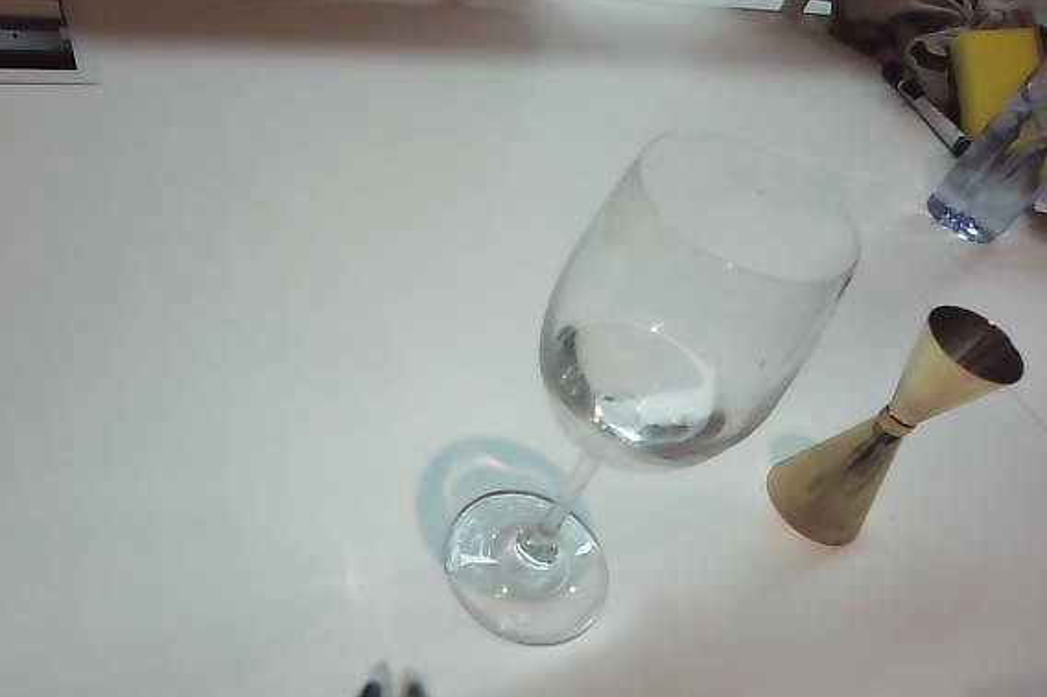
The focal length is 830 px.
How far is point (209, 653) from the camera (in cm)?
30.9
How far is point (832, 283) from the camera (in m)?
0.221
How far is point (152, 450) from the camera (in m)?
0.357
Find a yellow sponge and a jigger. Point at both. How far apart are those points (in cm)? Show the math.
Yellow sponge: at (996, 59), depth ≈ 76.4 cm
Jigger: at (823, 489), depth ≈ 41.4 cm
Gap in the image plane ≈ 46.1 cm
Depth gap = 76.4 − 41.4 = 35.0 cm
Straight-line distance = √(gap in the image plane² + depth gap²) = √(46.1² + 35.0²) = 57.9 cm
